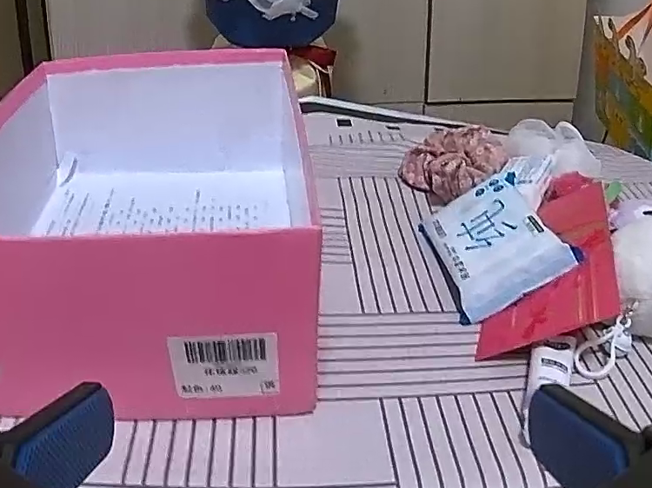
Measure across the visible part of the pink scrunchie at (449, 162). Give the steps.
Actual size ≈ 8.5 cm
Edges: (412, 186), (493, 133)
Size in pixels = sqrt((493 - 412)^2 + (186 - 133)^2) = 97 px
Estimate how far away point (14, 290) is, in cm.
26.7
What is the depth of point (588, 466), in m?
0.103
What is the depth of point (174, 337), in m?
0.286
